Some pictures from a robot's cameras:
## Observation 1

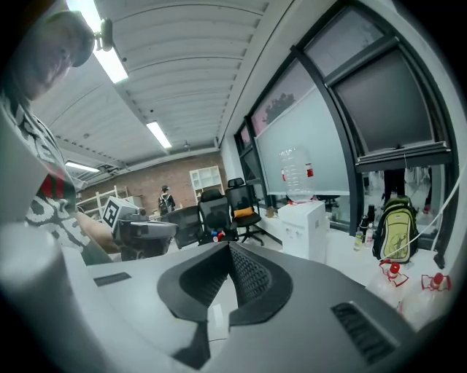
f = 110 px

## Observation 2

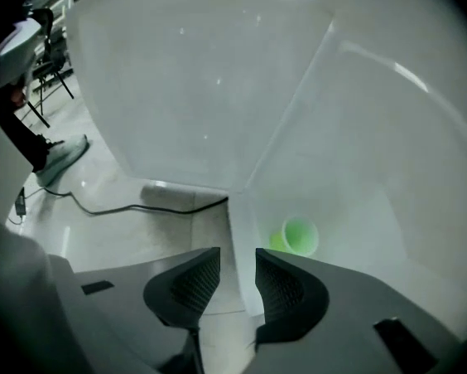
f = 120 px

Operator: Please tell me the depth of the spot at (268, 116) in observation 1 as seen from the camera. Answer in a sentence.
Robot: The picture puts the spot at (268, 116) in observation 1 at a depth of 1.70 meters.
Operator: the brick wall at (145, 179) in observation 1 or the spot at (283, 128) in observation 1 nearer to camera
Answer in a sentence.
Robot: When the brick wall at (145, 179) in observation 1 and the spot at (283, 128) in observation 1 are compared by distance to the camera, the closer is the spot at (283, 128) in observation 1.
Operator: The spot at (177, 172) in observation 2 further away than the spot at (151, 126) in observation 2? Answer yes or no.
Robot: yes
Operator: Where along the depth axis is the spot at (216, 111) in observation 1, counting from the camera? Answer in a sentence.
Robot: In camera coordinates, the spot at (216, 111) in observation 1 has a depth of 2.25 meters.
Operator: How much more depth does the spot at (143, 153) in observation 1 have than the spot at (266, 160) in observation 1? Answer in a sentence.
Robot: The extra depth of the spot at (143, 153) in observation 1 over the spot at (266, 160) in observation 1 is 0.83 meters.
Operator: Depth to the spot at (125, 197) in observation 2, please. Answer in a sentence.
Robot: In camera coordinates, the spot at (125, 197) in observation 2 has a depth of 0.33 meters.
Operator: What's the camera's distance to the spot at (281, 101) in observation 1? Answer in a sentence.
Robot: The spot at (281, 101) in observation 1 is at a depth of 1.32 meters.
